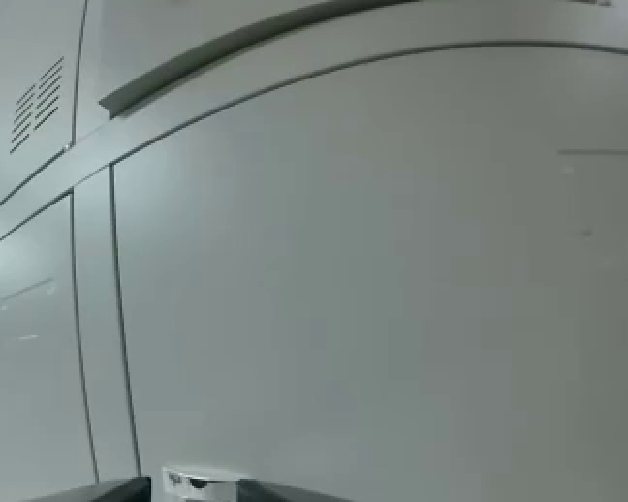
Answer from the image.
### I need to know which of pixel (251, 167) and pixel (320, 390) is farther from the camera.
pixel (251, 167)

### I need to know which of pixel (363, 225) and pixel (243, 82) is farther from the camera.
pixel (243, 82)

### Estimate depth: pixel (216, 435).
about 8.8 centimeters

### Is the camera more than 12 centimeters away from pixel (227, 444)? Reply YES or NO.
NO

### What distance separates pixel (442, 179) from the camera?
about 10.1 centimeters

